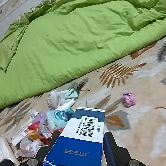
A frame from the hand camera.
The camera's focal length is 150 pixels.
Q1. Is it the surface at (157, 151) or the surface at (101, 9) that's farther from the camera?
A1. The surface at (101, 9).

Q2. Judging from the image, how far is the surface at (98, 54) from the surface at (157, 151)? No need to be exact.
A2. 43 cm.

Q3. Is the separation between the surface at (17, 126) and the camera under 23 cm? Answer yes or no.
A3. No.

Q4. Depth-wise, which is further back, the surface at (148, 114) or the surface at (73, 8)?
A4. The surface at (73, 8).

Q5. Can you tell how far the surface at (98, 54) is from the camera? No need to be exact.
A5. 55 cm.

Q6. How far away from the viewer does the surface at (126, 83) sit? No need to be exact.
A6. 39 cm.

